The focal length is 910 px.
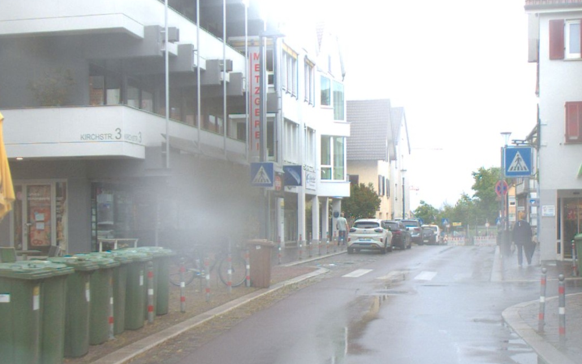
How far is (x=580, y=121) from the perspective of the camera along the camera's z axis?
29663 millimetres

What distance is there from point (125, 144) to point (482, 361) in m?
17.8

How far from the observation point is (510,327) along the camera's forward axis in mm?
13925

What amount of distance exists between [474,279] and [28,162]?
560 inches

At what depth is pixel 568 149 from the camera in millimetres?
29746

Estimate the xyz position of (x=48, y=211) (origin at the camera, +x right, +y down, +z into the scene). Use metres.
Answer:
(-7.59, 0.88, 28.87)

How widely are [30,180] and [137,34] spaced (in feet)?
18.4

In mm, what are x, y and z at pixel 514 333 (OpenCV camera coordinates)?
(3253, 2103, 13094)

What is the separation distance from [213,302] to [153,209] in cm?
1752

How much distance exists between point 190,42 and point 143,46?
4309 mm

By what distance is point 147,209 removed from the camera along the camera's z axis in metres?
34.5

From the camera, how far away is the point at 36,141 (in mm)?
27217

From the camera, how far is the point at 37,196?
28.9m

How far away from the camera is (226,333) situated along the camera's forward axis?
1305 cm

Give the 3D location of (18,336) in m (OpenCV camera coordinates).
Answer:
(-2.54, 1.37, 8.53)

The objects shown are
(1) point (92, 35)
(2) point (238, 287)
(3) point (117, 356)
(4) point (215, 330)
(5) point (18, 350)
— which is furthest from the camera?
(1) point (92, 35)

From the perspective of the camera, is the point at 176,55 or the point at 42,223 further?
the point at 176,55

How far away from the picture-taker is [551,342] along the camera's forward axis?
12.1 m

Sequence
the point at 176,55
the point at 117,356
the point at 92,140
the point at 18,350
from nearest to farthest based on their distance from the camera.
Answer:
1. the point at 18,350
2. the point at 117,356
3. the point at 92,140
4. the point at 176,55

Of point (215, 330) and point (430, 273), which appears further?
point (430, 273)

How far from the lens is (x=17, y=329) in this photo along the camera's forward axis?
336 inches

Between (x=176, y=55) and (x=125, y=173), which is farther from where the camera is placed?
(x=176, y=55)

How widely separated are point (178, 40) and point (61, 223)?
6722mm
